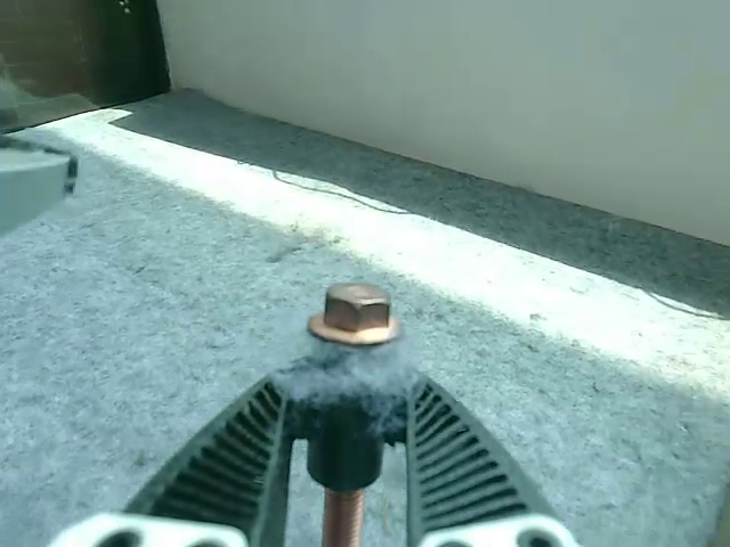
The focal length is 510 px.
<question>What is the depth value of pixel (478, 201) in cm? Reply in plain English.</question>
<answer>The camera is 46.7 centimeters from pixel (478, 201).</answer>
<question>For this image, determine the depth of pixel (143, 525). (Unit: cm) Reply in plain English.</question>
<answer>Maybe 7.1 centimeters.</answer>
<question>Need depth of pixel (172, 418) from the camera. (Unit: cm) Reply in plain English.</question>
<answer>Its depth is about 26.3 centimeters.</answer>
